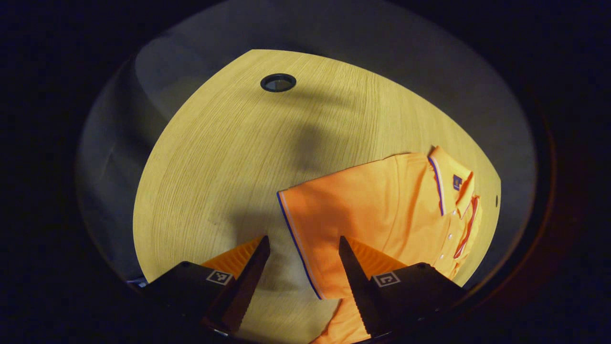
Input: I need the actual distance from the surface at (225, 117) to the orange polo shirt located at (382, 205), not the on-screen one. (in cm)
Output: 24.0cm
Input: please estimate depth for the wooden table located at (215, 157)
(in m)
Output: 0.161m
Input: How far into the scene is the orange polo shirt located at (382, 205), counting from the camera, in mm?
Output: 164mm
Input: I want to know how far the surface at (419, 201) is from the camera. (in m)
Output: 0.160m
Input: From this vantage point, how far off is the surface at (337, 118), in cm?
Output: 18.8cm
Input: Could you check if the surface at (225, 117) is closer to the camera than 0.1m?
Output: nope
